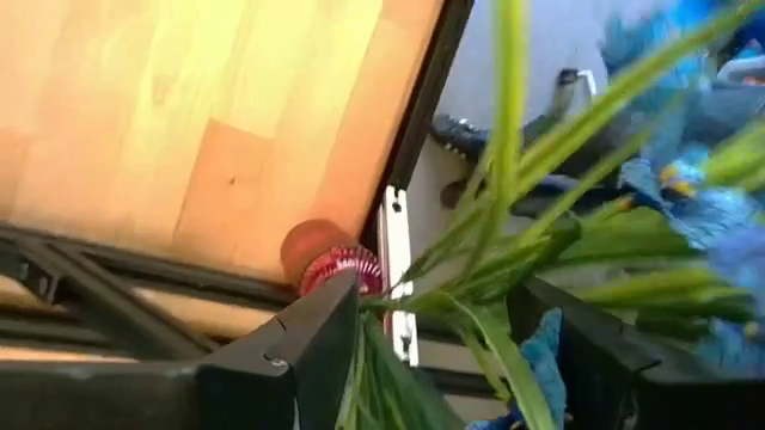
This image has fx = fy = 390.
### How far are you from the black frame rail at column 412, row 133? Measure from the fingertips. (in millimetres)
249mm.

